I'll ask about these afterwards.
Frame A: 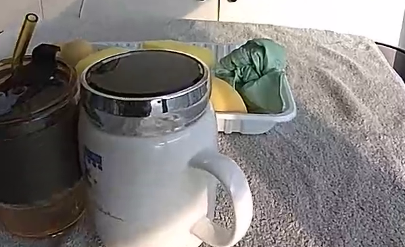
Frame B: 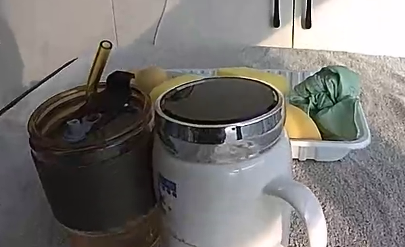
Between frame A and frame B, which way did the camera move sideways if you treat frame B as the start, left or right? right
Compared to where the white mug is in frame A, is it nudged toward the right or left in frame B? right
